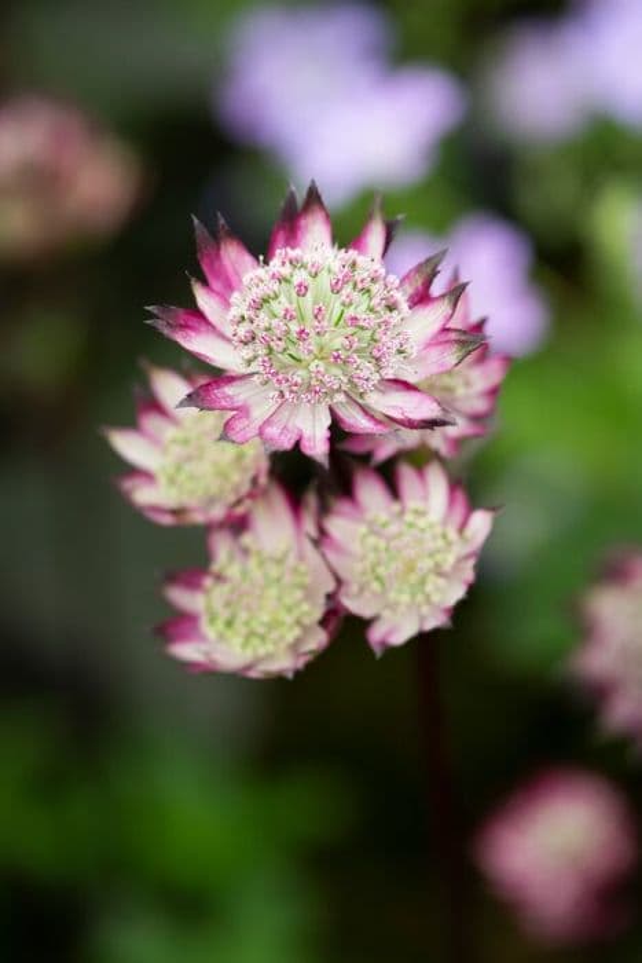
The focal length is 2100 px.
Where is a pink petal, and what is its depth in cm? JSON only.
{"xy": [197, 336], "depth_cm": 20.3}
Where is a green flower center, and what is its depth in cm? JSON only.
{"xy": [321, 325], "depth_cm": 20.7}
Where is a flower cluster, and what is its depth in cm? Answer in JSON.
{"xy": [321, 403], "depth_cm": 20.1}
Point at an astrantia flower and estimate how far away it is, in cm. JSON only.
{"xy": [316, 333], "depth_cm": 20.8}
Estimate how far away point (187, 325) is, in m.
0.20
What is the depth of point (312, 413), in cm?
20.1
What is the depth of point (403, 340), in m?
0.20
